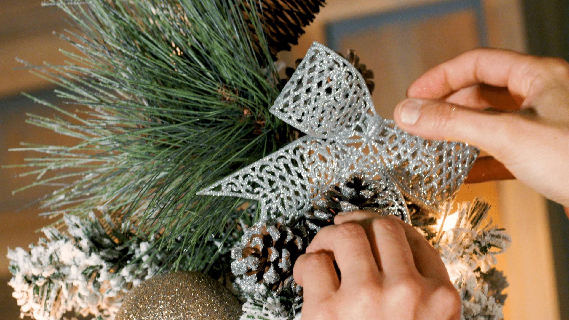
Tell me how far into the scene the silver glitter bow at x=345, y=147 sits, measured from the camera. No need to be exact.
9 inches

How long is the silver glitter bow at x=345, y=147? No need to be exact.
6 inches

